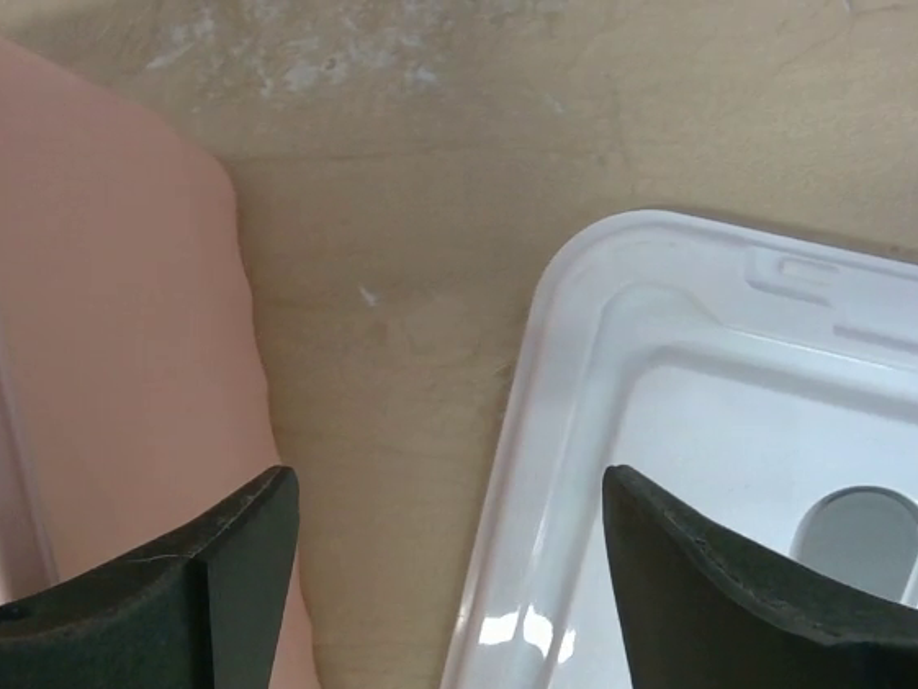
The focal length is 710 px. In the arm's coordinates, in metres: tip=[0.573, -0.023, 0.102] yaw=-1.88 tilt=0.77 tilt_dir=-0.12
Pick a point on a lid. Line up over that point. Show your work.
Lid: pixel (827, 385)
Going straight down, the gripper lands at: (500, 415)
Gap right in the picture: about 0.097 m
Gap up in the picture: about 0.012 m
Picture right, in the arm's axes = (cos(yaw), sin(yaw)) = (cos(-1.88), sin(-1.88)) = (-0.304, -0.953)
Picture up, in the arm's axes = (-sin(yaw), cos(yaw)) = (0.953, -0.304)
Move = gap right * picture right + gap up * picture up = 0.097 * (-0.304, -0.953) + 0.012 * (0.953, -0.304) = (-0.018, -0.096) m
Target = tip + move = (0.573, -0.023) + (-0.018, -0.096) = (0.555, -0.119) m
Length of the move = sqrt((-0.018)^2 + (-0.096)^2) = 0.098 m
Lined up to begin with (within 0.02 m)? 0.098 >= 0.02, so no
